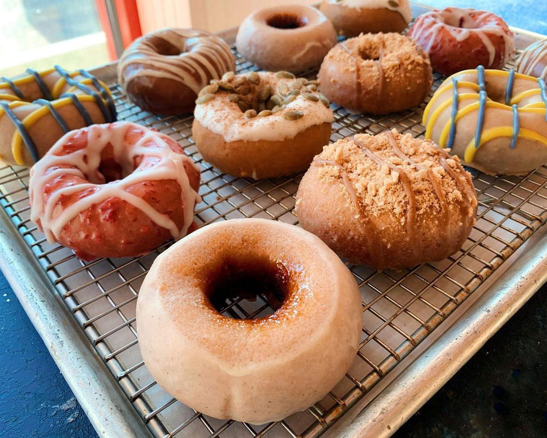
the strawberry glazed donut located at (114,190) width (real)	89 millimeters
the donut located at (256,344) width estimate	89 millimeters
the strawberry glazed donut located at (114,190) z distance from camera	371 millimeters
